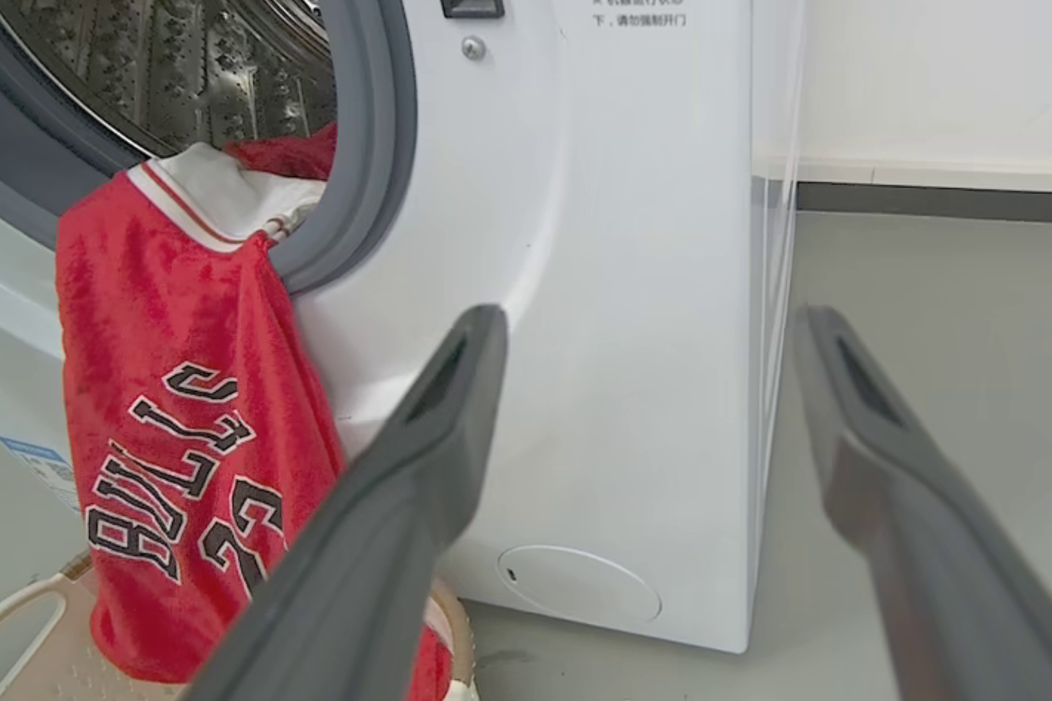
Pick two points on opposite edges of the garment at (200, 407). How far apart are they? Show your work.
Actual size ≈ 14.7 cm
Opposite edges: (67, 412), (325, 403)
Apparent size = sqrt((325 - 67)^2 + (412 - 403)^2) = 258 px
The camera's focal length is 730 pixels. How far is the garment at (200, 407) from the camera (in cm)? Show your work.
Distance = focal length * actual size / apparent size = 730 * 14.7 / 258 = 41.6 cm
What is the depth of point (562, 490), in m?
0.411
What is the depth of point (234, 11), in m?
0.688
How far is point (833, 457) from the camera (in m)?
0.090
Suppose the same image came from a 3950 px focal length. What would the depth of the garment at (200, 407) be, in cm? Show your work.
Distance = focal length * actual size / apparent size = 3950 * 14.7 / 258 = 225.1 cm
